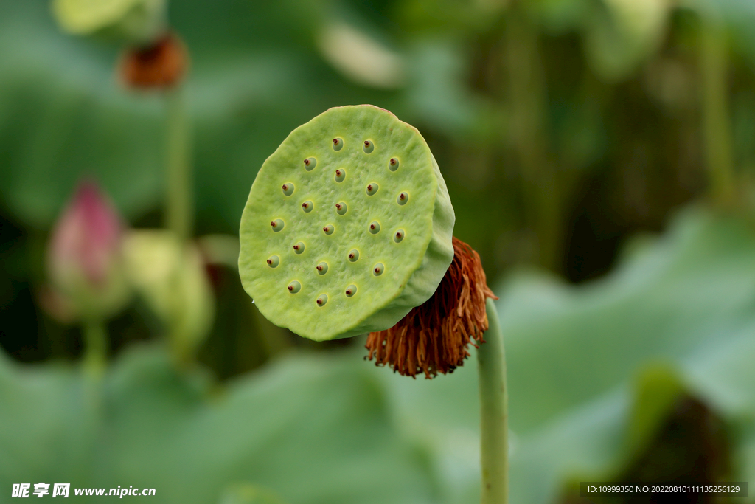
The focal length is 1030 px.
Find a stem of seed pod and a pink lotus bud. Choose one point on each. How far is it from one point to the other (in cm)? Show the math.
Stem of seed pod: at (178, 166), depth ≈ 75.4 cm
Pink lotus bud: at (88, 254), depth ≈ 75.3 cm
Gap across the image ≈ 9.2 cm
Depth gap = 75.4 − 75.3 = 0.1 cm
Distance = √(gap across the image² + depth gap²) = √(9.2² + 0.1²) = 9.2 cm
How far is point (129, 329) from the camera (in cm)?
111.5
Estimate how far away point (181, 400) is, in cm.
75.0
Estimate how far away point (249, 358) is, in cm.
110.0
